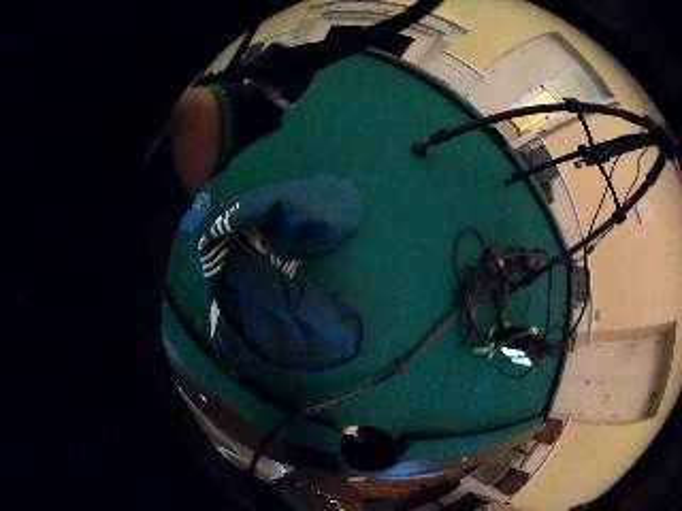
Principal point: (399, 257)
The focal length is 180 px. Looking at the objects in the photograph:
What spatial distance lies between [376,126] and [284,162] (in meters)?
0.243

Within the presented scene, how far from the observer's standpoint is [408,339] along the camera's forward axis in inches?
10.92

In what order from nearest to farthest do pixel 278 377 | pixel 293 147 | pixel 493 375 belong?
pixel 278 377
pixel 293 147
pixel 493 375

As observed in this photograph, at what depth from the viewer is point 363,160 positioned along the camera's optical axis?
0.317 metres

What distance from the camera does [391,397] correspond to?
0.786 feet

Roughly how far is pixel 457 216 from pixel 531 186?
2.295 ft

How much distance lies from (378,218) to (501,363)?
19.26 inches

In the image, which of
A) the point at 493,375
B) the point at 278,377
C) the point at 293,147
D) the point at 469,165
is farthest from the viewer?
the point at 469,165

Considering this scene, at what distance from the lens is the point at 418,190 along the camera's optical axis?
360mm

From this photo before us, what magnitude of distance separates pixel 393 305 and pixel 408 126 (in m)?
0.469

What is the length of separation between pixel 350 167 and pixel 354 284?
22.3 cm

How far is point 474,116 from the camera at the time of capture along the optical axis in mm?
603

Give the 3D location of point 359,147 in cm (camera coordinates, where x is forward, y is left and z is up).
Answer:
(32.0, 8.8, 23.6)

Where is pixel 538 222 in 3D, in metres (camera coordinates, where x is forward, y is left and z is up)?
(0.638, -0.649, 0.166)

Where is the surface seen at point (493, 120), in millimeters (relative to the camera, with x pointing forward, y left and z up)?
(243, -188, 277)

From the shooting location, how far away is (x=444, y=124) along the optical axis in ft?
1.604

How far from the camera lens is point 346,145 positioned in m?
0.308

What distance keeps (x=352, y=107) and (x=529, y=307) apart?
820 millimetres

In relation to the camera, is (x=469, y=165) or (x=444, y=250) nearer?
(x=444, y=250)

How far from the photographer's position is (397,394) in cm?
24.5

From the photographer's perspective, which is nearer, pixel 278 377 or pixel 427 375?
pixel 278 377

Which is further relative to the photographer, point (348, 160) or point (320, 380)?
point (348, 160)

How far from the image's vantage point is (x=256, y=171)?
0.219 m
